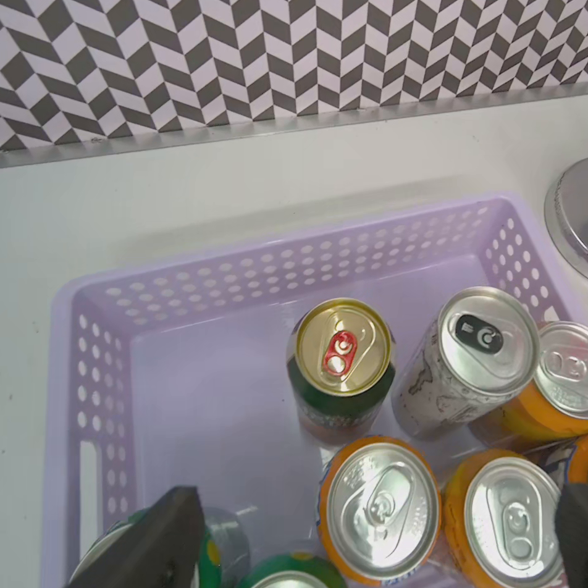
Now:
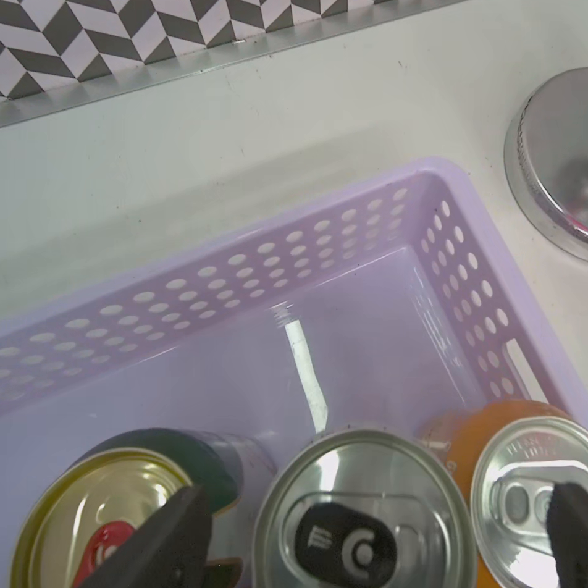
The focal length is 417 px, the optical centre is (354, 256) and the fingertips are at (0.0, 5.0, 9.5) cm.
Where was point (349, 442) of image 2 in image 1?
[478, 294]
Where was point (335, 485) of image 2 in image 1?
[473, 310]
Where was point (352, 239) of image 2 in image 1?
[444, 238]
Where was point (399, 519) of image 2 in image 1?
[504, 328]
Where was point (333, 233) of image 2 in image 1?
[436, 230]
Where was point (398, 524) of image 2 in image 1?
[504, 330]
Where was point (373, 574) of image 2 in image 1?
[491, 347]
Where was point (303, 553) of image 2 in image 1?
[459, 332]
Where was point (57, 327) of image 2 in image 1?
[256, 257]
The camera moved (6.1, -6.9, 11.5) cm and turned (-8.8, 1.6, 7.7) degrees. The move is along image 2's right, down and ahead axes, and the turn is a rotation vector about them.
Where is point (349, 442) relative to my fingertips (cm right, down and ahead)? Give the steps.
In image 1: (478, 294)
Lens distortion: small
Corrected for the turn = (478, 294) rotated by (8.8, -1.6, -7.7) degrees = (465, 214)
Disparity in y = 214 - 442 = -228 px
Pixels from centre = 214 - 256 = -42 px
Depth = (focal length * move down - pixels from centre * move ahead) / disparity = (417 * (-6.9) - (-42) * 11.5) / (-228) = (-2877.3 - (-483)) / (-228) = -2394.3 / (-228) = 10.5 cm
Right of the camera ≈ -0.2 cm
Down from the camera ≈ 4.4 cm
From the fingertips = (right, down, depth) - fingertips = (-0.2, 4.4, 10.5) - (0.0, 5.0, 9.5) = (-0.2, -0.6, 1.0) cm
Between the fingers? maybe
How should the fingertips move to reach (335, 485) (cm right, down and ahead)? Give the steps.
In image 1: (473, 310)
Lens distortion: small
Corrected for the turn = (473, 310) rotated by (8.8, -1.6, -7.7) degrees = (462, 230)
Disparity in y = 230 - 485 = -255 px
Pixels from centre = 230 - 256 = -26 px
Depth = (focal length * move down - pixels from centre * move ahead) / disparity = (417 * (-6.9) - (-26) * 11.5) / (-255) = (-2877.3 - (-299)) / (-255) = -2578.3 / (-255) = 10.1 cm
Right of the camera ≈ -0.5 cm
Down from the camera ≈ 5.2 cm
From the fingertips = (right, down, depth) - fingertips = (-0.5, 5.2, 10.1) - (0.0, 5.0, 9.5) = (-0.5, 0.2, 0.6) cm
Between the fingers? yes
